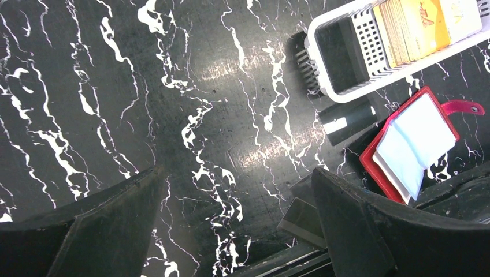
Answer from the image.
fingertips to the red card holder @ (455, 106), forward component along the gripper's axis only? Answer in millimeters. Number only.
191
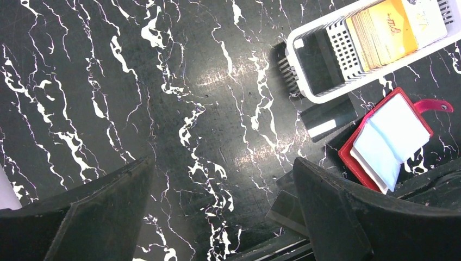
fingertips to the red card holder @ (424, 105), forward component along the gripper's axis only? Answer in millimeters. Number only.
193
